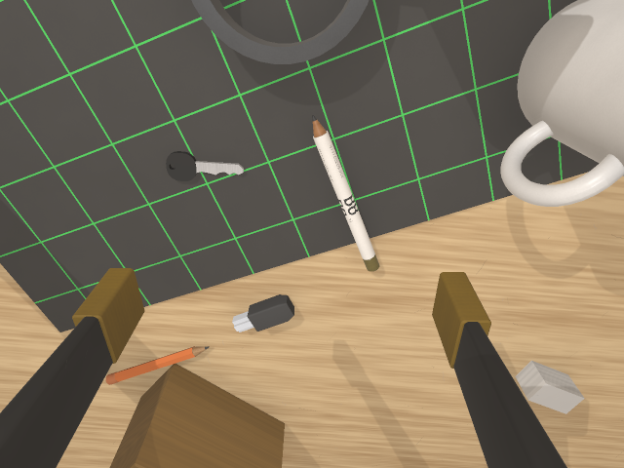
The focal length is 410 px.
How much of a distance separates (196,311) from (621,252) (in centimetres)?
31.9

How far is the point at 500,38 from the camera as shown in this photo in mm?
225

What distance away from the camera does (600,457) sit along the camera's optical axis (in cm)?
41.2

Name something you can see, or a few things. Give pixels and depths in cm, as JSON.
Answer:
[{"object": "plug", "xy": [265, 314], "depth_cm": 30.5}, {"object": "pencil", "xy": [154, 365], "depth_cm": 34.0}, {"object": "pen", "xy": [344, 195], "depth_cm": 26.1}, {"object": "key", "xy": [193, 167], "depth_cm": 25.9}, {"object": "block", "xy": [198, 428], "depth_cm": 32.0}, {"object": "mug", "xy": [572, 99], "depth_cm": 18.6}]

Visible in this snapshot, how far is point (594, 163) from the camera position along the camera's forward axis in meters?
0.260

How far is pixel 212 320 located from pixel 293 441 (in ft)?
0.542

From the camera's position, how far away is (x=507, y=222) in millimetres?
283

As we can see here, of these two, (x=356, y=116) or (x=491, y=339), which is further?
(x=491, y=339)

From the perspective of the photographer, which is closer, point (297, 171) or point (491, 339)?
point (297, 171)

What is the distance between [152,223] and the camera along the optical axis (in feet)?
0.925

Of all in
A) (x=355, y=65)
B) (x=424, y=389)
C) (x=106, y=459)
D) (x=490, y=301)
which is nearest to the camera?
(x=355, y=65)

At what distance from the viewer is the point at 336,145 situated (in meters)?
0.255

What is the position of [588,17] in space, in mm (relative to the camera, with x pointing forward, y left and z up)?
(192, -130, 102)

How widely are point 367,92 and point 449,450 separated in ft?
1.178

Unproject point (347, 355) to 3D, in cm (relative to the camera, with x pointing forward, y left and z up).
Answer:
(34.5, -3.0, -10.2)

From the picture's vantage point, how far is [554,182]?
0.882 feet

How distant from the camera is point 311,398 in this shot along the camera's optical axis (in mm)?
370

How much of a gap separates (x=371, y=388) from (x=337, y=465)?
11.8 centimetres
